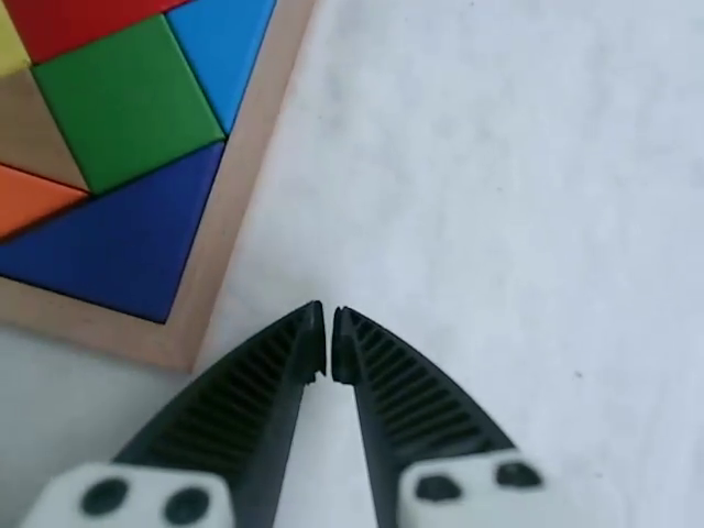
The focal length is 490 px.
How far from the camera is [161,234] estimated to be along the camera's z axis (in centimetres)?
12.2

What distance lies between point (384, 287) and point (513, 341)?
38 mm

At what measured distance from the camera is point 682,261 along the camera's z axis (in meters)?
0.138

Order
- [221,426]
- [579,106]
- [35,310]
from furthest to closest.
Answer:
[579,106] > [35,310] > [221,426]

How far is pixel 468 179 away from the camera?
0.136m

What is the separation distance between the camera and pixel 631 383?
0.134 metres

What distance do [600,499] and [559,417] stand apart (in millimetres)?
24

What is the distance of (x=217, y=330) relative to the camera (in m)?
0.129

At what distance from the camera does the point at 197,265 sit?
0.400 feet

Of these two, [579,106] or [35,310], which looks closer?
[35,310]

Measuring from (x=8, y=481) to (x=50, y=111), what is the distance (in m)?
0.092

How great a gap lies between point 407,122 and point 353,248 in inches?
1.49

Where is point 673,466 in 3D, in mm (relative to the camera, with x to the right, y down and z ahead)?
(83, 54, 133)

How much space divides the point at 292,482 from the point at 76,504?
0.065 meters

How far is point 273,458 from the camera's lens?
95 mm

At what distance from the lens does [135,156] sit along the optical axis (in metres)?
0.120

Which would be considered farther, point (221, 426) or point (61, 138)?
point (61, 138)

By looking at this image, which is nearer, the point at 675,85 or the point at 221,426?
the point at 221,426

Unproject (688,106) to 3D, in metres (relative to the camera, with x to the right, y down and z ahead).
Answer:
(0.092, -0.045, 0.142)

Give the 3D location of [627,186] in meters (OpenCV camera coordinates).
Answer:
(0.073, -0.022, 0.139)

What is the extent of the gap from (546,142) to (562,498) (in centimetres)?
9.7

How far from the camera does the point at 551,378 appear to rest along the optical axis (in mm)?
133

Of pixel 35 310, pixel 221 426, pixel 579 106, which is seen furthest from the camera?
pixel 579 106
